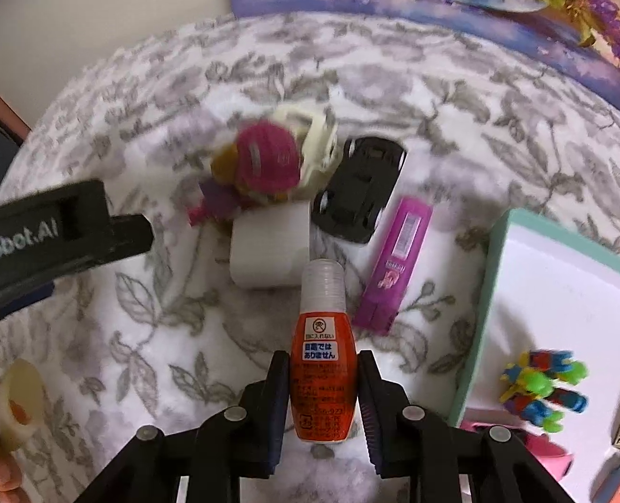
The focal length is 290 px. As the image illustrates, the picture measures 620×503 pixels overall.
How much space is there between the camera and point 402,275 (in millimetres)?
143

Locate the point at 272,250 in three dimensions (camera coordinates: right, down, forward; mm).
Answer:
(-18, -1, 141)

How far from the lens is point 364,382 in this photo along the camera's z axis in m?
0.09

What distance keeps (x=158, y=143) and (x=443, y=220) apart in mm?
234

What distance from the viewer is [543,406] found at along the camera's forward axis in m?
0.08

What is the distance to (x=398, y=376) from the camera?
13.4cm

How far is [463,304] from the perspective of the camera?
14.1 centimetres

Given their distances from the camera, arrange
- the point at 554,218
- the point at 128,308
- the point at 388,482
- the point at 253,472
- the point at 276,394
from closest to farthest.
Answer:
1. the point at 253,472
2. the point at 276,394
3. the point at 388,482
4. the point at 554,218
5. the point at 128,308

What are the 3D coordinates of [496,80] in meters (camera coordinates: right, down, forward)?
(0.171, -0.168, 0.197)

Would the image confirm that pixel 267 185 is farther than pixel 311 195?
No

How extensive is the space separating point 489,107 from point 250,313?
9.34 inches

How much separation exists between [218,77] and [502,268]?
11.70 inches

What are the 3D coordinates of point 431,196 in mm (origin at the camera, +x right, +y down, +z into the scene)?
(73, -35, 165)

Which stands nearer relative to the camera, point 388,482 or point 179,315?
point 388,482

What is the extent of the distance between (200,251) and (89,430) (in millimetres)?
173

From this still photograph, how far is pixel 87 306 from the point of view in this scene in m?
0.18

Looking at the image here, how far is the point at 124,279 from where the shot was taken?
0.18 meters

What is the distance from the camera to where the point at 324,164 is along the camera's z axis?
0.17 m

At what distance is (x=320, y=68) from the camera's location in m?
0.22

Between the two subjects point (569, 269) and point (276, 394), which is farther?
point (569, 269)

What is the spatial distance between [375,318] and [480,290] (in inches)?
2.54

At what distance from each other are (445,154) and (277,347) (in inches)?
6.19

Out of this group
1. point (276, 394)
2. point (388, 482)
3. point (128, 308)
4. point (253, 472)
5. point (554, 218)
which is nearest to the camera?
point (253, 472)
